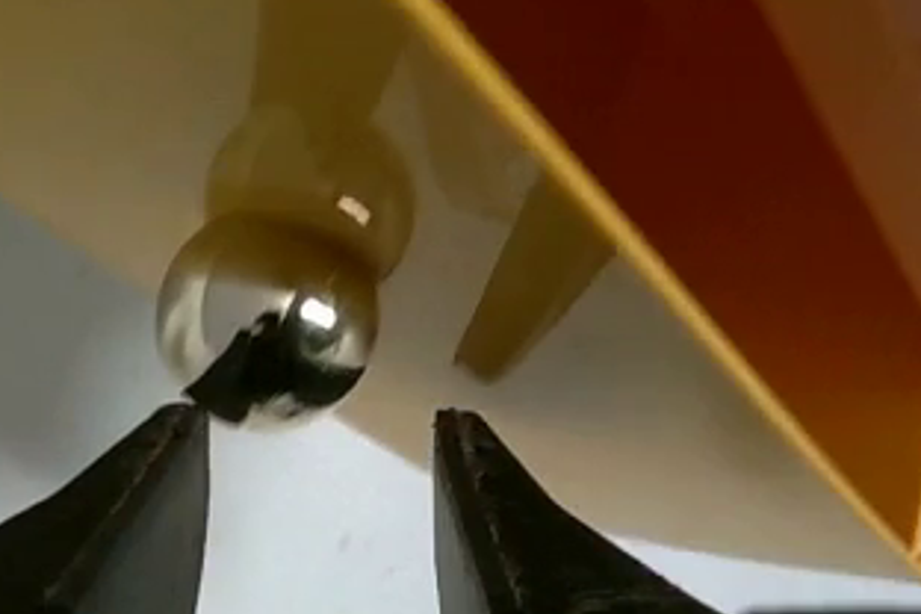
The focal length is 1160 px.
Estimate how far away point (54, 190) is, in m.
0.13
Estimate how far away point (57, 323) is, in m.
0.26
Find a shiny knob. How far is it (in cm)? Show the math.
Position in the image: (267, 305)
Opposite edges: (160, 289), (367, 358)
Apparent size = √((367 − 160)² + (358 − 289)²) = 218 px
Actual size ≈ 2.2 cm
Depth = focal length × actual size / apparent size = 1160 × 2.2 / 218 = 11.7 cm
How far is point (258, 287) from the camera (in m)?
0.11
